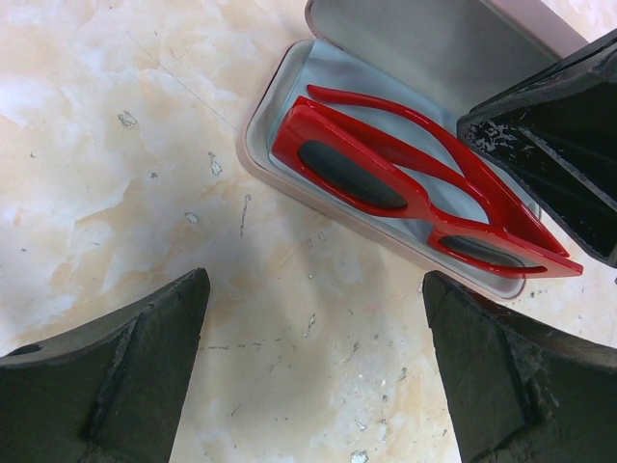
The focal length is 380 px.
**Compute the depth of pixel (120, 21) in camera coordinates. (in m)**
~0.157 m

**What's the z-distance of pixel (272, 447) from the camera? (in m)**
~0.155 m

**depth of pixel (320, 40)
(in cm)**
~16.4 cm

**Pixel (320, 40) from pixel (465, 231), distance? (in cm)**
~10.3 cm

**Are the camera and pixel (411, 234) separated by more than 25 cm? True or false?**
False

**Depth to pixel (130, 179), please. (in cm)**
~15.0 cm

